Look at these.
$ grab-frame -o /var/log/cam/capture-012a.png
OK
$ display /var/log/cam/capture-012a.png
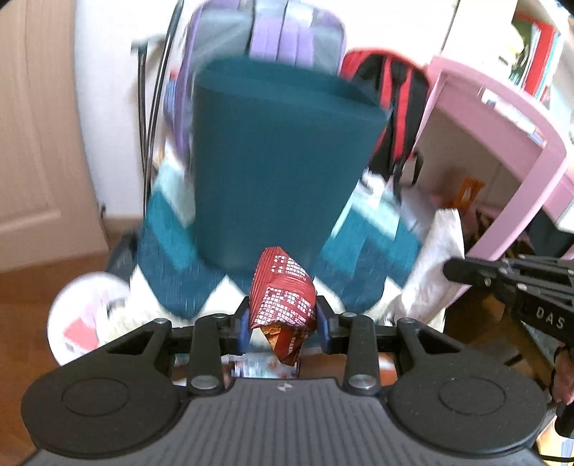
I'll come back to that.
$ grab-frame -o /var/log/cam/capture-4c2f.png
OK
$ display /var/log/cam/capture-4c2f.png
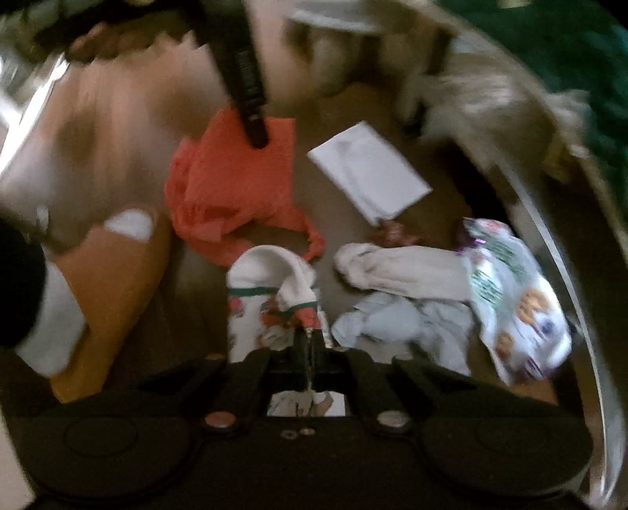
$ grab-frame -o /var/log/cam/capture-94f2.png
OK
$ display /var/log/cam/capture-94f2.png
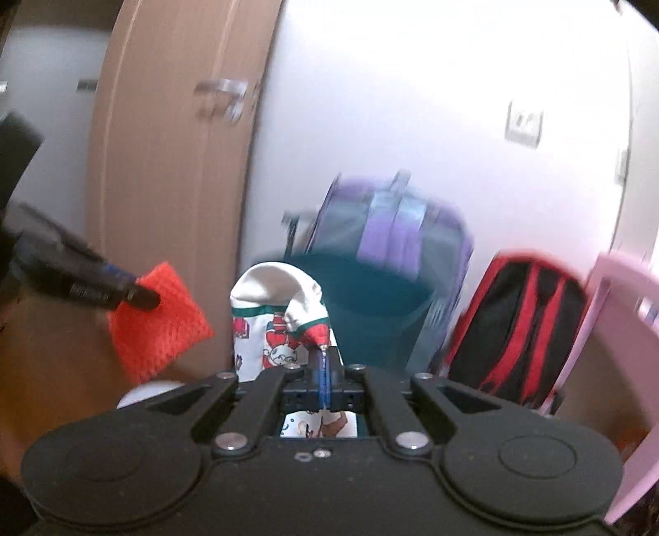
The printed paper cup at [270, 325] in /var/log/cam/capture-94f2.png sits 158 mm from the camera.
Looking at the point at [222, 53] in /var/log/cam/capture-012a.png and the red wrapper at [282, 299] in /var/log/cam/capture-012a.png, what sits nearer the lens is the red wrapper at [282, 299] in /var/log/cam/capture-012a.png.
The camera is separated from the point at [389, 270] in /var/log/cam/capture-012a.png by 502 mm.
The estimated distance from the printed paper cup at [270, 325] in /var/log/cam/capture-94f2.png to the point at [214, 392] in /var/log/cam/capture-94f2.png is 81 mm.
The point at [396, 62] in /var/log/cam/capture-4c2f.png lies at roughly 377 mm from the camera.
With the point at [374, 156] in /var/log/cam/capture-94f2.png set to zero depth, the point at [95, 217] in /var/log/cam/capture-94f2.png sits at 282 mm.
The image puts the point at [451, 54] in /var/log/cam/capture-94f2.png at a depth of 542 mm.
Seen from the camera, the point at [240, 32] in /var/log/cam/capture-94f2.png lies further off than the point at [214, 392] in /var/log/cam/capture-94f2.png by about 571 mm.
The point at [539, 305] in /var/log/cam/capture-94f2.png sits 526 mm from the camera.
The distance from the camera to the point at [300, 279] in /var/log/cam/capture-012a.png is 139 mm.
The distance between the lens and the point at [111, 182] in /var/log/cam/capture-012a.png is 735 mm.
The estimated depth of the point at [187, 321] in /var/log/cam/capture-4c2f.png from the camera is 294 mm.
